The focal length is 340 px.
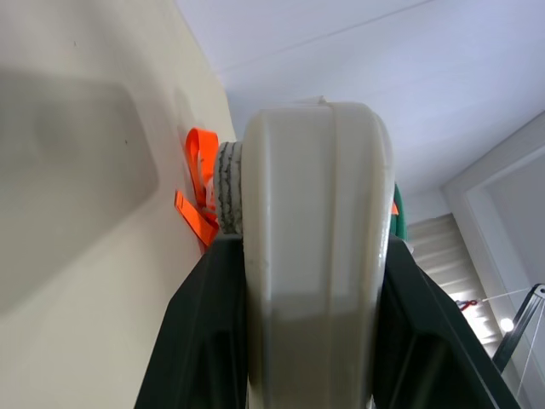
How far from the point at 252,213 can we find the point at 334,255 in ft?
0.057

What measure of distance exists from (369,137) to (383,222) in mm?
17

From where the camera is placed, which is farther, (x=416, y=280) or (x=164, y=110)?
(x=164, y=110)

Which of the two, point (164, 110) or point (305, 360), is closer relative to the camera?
point (305, 360)

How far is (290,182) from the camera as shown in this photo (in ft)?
0.210

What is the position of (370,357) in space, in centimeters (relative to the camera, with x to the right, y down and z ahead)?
(1.9, 3.0, 6.6)

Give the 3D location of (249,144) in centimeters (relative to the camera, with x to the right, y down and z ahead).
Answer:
(-0.5, -1.2, 6.7)

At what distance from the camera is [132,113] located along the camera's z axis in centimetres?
26.2

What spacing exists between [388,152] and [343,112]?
0.47 inches

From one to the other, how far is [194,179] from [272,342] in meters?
0.294

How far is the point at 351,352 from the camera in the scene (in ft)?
0.214

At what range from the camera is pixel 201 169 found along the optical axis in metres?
0.341

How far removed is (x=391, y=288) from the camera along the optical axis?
64 mm

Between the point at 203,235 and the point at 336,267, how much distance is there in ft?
0.900

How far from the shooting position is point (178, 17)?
1.683ft

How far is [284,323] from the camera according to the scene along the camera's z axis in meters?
0.065

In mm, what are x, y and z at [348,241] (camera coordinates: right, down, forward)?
(14, 7, 63)

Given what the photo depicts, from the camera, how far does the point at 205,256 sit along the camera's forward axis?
0.074m

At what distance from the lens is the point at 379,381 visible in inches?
2.59

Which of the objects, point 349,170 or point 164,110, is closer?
point 349,170
